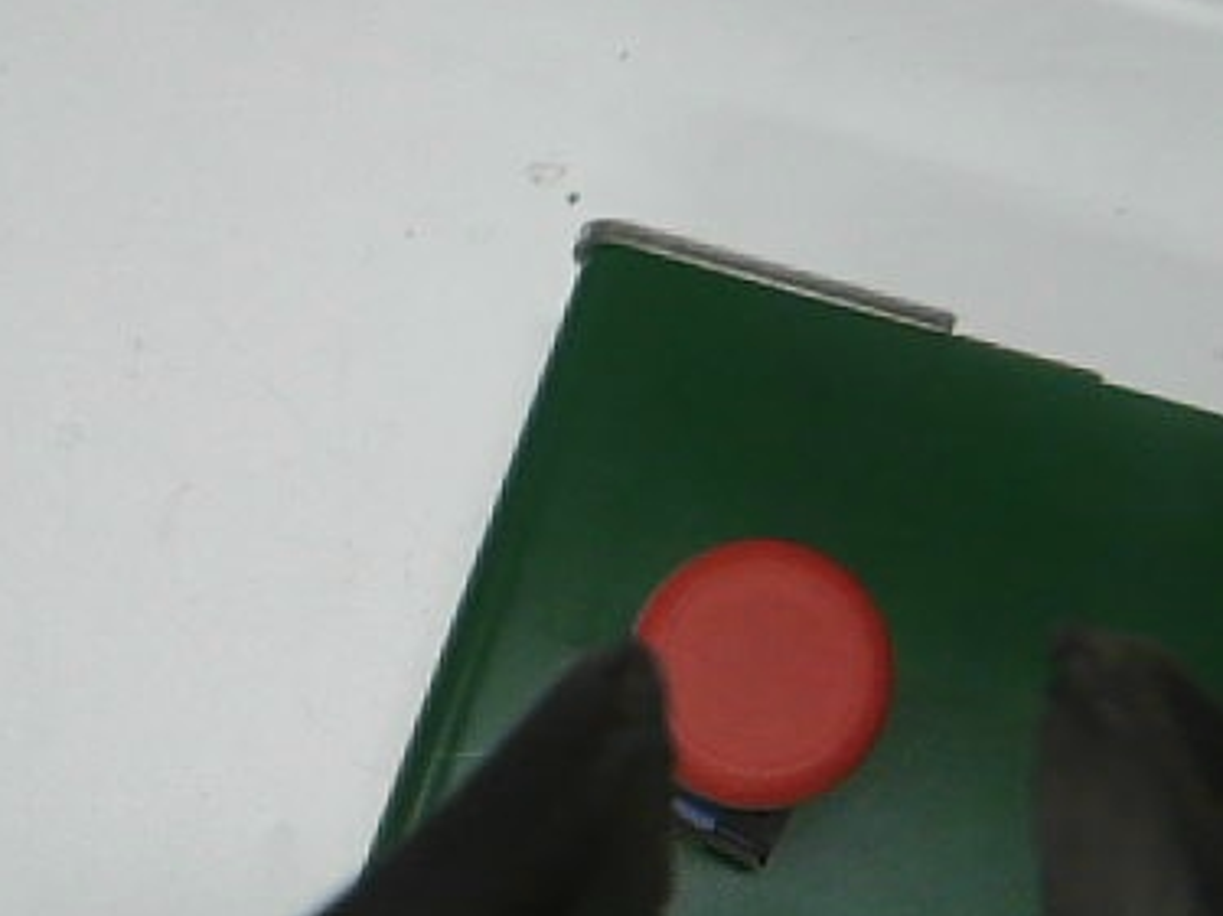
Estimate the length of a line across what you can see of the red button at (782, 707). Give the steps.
True size ≈ 4.2 cm
Edge pixels: (738, 541), (807, 800)
Size in pixels = sqrt((807 - 738)^2 + (800 - 541)^2) = 268 px
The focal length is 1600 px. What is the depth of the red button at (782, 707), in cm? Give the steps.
Depth = focal length * true size / size in pixels = 1600 * 4.2 / 268 = 25.1 cm
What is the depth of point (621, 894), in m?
0.104
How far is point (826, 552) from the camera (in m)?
0.310
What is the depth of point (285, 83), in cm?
40.8
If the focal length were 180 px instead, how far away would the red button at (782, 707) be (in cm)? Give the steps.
Depth = focal length * true size / size in pixels = 180 * 4.2 / 268 = 2.8 cm
